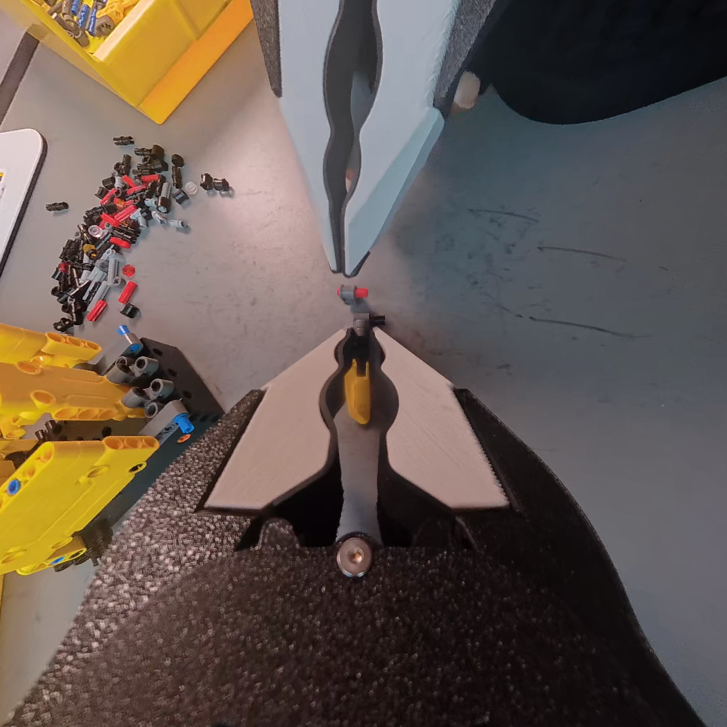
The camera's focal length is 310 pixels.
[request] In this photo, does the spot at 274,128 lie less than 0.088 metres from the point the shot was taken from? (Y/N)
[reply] N.
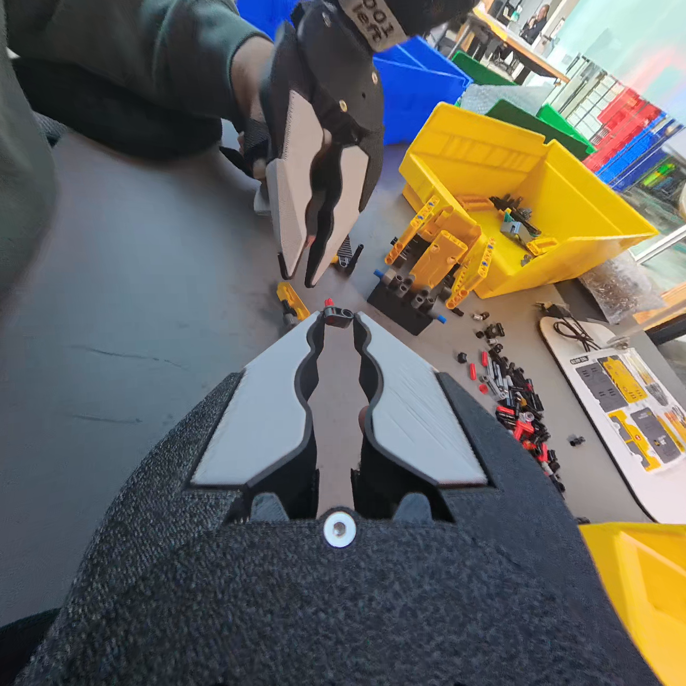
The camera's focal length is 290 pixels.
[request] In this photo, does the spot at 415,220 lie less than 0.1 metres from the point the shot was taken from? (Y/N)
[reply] N.
